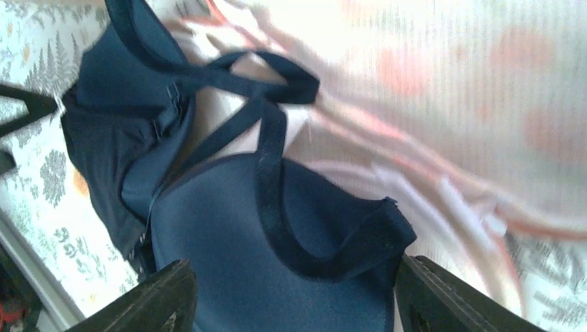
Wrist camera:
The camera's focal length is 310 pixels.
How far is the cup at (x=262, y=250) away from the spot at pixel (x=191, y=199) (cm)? Approximately 5.0 centimeters.
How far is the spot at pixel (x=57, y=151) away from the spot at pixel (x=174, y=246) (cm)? Approximately 25.4 centimeters.
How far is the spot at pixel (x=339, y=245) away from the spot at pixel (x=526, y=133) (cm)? Approximately 9.7 centimeters.
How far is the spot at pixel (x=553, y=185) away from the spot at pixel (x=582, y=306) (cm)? Approximately 5.0 centimeters.
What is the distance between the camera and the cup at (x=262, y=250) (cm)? Its depth is about 15.0 centimeters.
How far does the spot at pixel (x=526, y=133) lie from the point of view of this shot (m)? I'd say 0.135 meters.
